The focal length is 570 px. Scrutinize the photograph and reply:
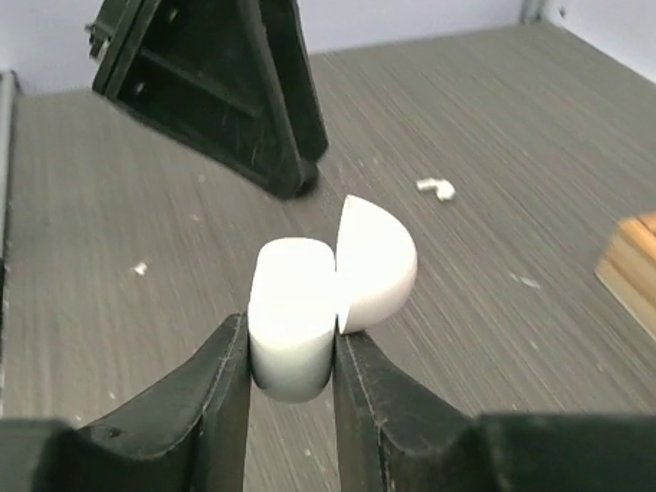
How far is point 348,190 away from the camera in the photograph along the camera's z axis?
0.505m

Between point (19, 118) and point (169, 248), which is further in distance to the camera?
point (19, 118)

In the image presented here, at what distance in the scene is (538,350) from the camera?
0.382 meters

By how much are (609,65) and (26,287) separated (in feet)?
2.250

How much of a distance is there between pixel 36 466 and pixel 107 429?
0.038m

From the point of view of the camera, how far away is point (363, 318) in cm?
12.8

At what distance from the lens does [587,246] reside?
0.460 meters

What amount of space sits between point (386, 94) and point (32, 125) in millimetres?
380

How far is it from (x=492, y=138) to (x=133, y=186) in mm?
352

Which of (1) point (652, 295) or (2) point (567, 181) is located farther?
(2) point (567, 181)

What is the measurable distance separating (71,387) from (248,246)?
0.167 meters

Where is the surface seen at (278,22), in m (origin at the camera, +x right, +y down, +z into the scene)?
(-0.024, -0.106, 0.270)

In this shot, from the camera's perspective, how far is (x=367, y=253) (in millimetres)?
131

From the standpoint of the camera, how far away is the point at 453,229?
18.53 inches

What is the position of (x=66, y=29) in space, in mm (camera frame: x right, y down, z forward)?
(-304, -252, 645)

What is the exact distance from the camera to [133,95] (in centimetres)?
21.0

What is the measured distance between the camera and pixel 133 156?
1.765 feet

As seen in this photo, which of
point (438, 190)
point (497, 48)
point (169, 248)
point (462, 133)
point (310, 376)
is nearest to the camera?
point (310, 376)

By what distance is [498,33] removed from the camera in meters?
0.770

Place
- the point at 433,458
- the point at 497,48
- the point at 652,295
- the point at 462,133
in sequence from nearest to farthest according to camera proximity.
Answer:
the point at 433,458, the point at 652,295, the point at 462,133, the point at 497,48

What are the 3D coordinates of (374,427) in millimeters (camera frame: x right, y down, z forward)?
(6, 25, 76)

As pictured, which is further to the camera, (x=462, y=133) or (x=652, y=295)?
(x=462, y=133)

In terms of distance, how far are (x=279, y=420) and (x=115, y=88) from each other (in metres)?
0.215
